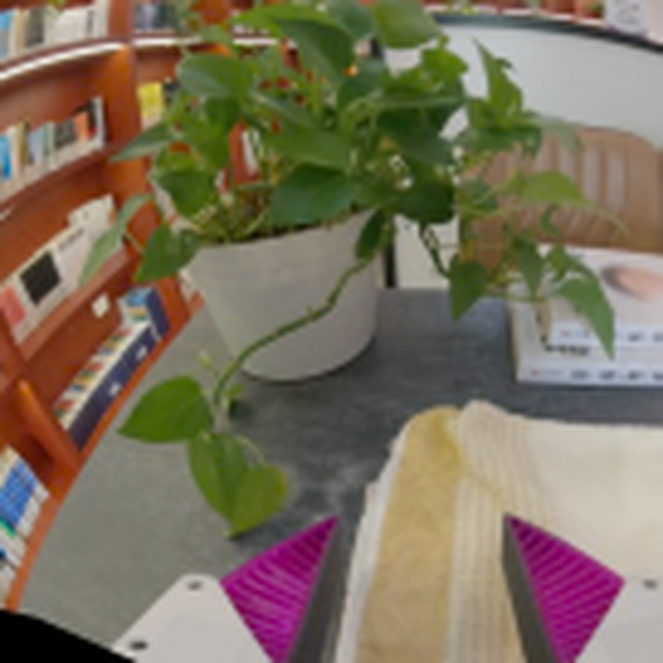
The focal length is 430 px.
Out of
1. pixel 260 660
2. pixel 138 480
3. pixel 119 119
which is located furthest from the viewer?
pixel 119 119

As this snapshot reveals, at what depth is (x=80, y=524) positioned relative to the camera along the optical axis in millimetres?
257

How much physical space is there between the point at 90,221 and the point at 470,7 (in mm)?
4019

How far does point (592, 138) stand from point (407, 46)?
0.62 meters

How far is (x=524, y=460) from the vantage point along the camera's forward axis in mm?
226

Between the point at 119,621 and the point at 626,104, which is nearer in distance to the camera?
the point at 119,621

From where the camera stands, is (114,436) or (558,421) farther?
(114,436)

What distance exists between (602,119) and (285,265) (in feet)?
4.22

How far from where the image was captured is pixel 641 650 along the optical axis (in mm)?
50

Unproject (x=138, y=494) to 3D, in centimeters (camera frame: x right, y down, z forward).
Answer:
(-14.9, 11.6, 27.7)

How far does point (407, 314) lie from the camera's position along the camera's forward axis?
1.370 ft

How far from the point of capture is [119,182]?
152.9cm

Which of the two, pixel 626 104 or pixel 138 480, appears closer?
pixel 138 480

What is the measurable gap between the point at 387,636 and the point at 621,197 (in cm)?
81.8

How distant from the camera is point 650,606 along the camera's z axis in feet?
0.21

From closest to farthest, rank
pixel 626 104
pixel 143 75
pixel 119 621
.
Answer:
pixel 119 621 < pixel 626 104 < pixel 143 75

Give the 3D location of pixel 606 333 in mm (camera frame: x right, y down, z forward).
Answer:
(185, 0, 247)

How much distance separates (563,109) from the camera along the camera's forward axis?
1.04m

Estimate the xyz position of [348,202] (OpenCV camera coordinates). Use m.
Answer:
(0.007, -0.065, 0.207)

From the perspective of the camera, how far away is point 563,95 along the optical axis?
1019 millimetres

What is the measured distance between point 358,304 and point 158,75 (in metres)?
2.03

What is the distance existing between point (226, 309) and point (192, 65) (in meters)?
0.18

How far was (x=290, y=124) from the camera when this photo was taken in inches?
8.39
